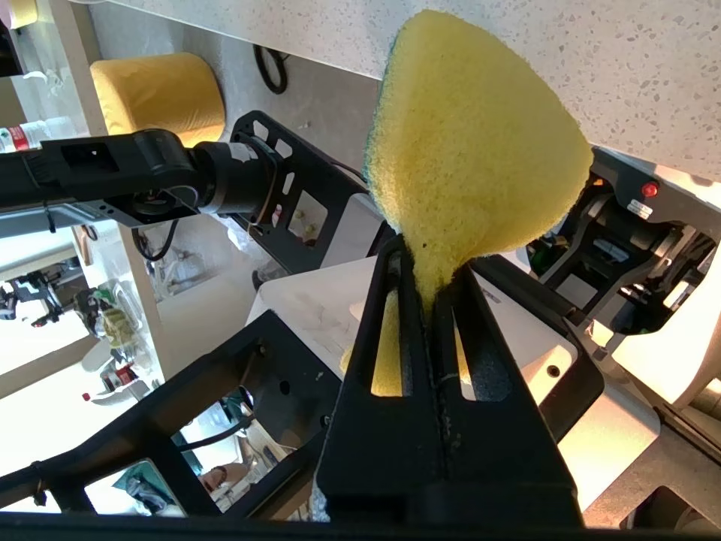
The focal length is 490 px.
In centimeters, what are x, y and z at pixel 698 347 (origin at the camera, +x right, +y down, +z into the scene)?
(67.0, 15.3, 93.2)

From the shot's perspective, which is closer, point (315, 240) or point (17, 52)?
point (315, 240)

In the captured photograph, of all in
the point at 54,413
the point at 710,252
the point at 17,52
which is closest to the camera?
the point at 710,252

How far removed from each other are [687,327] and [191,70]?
2153 mm

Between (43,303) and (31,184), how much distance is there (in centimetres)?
415.0

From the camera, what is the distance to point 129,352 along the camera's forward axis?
1.655 m

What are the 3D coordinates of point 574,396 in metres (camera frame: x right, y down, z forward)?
(0.190, 0.112, 0.423)

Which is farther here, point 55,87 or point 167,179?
point 55,87

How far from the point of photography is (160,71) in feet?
6.908

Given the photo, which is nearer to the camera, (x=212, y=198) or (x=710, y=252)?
(x=212, y=198)

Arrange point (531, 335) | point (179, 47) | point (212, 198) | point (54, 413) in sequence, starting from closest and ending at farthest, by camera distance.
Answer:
point (531, 335) < point (212, 198) < point (179, 47) < point (54, 413)

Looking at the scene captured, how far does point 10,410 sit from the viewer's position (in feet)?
10.821

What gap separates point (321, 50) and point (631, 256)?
2.661 ft

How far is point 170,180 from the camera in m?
0.501

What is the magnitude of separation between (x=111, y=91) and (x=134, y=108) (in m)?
0.101

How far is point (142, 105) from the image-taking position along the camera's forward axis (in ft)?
6.644

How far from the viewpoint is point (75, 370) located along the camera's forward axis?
3623mm

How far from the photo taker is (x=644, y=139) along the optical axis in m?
0.300

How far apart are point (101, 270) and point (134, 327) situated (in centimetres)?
24.0

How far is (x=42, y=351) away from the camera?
3.687 meters

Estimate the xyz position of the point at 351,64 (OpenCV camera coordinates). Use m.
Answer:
(-0.009, -0.196, 0.461)

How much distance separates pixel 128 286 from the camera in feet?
4.763

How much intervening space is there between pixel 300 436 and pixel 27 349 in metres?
4.238
